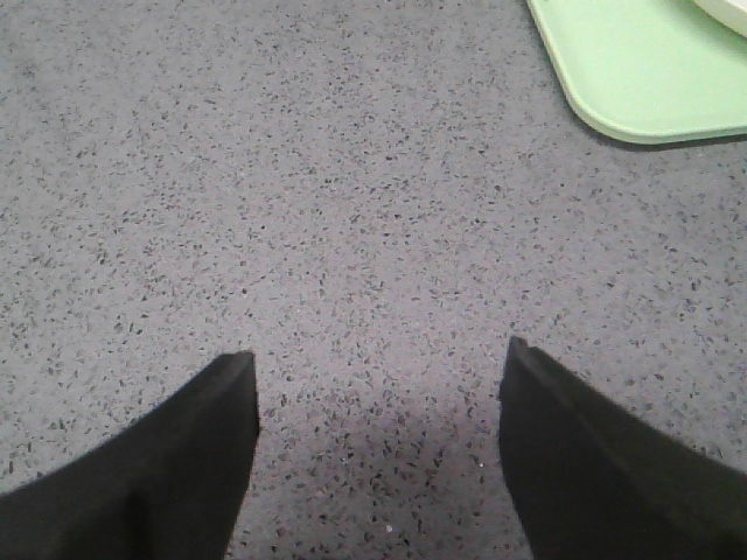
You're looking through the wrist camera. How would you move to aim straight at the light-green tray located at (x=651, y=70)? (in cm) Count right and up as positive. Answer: (14.7, 5.7)
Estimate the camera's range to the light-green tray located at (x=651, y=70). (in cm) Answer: 30.1
